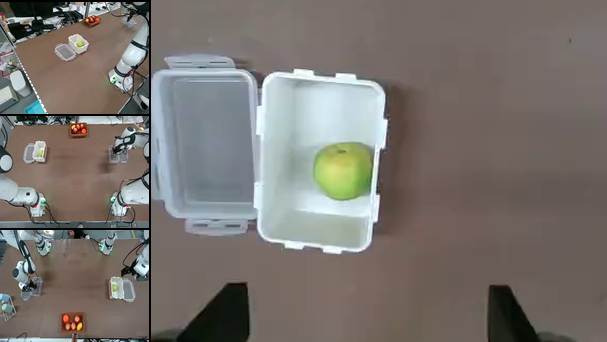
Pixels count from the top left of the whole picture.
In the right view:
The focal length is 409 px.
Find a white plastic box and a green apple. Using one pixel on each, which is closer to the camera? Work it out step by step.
White plastic box: at (322, 229), depth ≈ 57.8 cm
Green apple: at (343, 170), depth ≈ 50.2 cm
Compare the depths: 50.2 < 57.8
Closer: green apple
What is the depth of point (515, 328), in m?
0.109
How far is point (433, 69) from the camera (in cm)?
57.6
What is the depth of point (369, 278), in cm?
64.4
